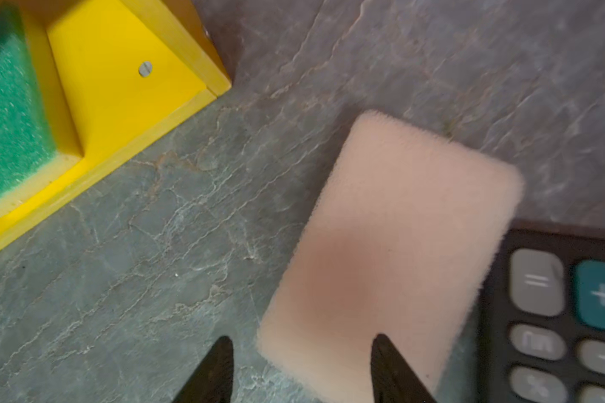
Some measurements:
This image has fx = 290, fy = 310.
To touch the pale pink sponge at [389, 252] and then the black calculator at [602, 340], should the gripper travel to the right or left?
right
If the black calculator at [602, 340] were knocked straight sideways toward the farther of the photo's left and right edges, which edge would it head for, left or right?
left
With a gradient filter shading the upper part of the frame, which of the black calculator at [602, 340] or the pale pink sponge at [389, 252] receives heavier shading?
the pale pink sponge
